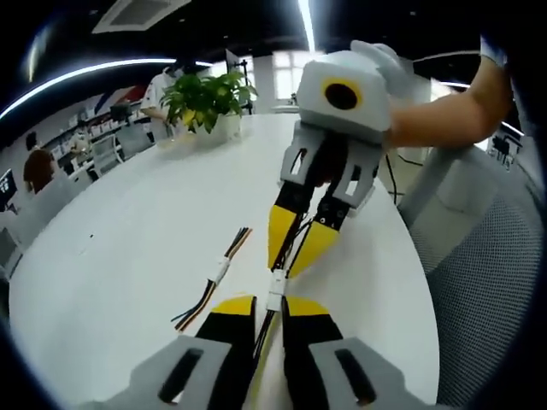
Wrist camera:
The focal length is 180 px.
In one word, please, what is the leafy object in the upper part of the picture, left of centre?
Plant
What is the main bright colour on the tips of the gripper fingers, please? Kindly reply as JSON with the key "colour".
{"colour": "yellow"}
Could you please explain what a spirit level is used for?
A spirit level is used to check whether a surface is perfectly horizontal or vertical.
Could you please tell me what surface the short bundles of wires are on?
The wires are on a large white table.
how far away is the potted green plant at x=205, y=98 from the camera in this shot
approx. 518 mm
